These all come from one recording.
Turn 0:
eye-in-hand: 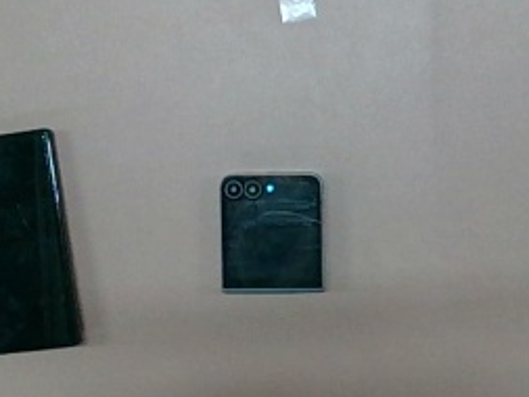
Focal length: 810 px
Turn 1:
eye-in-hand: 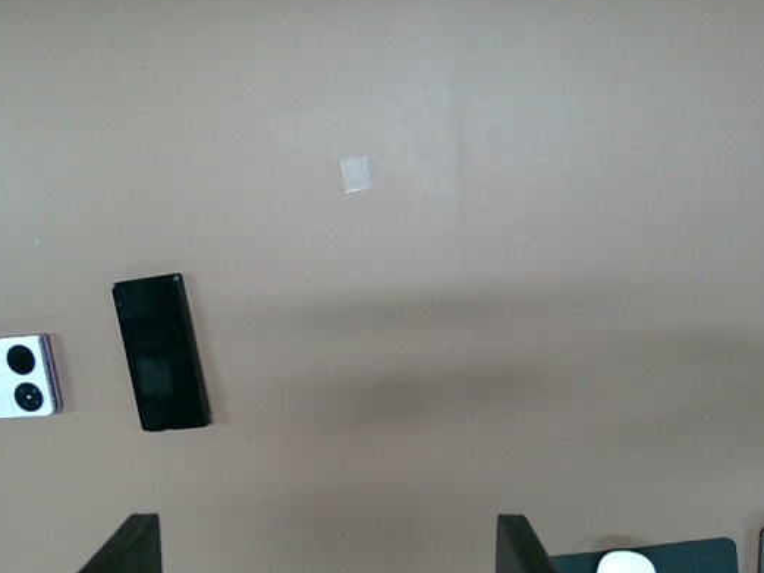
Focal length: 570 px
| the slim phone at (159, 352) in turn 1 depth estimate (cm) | 56.6 |
